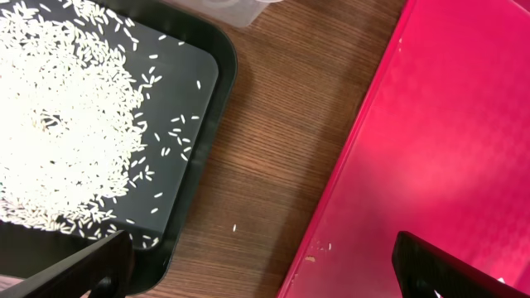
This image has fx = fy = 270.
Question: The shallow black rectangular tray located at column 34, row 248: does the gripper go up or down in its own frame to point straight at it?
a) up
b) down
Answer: b

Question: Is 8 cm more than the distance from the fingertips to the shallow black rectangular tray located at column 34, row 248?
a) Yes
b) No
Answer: b

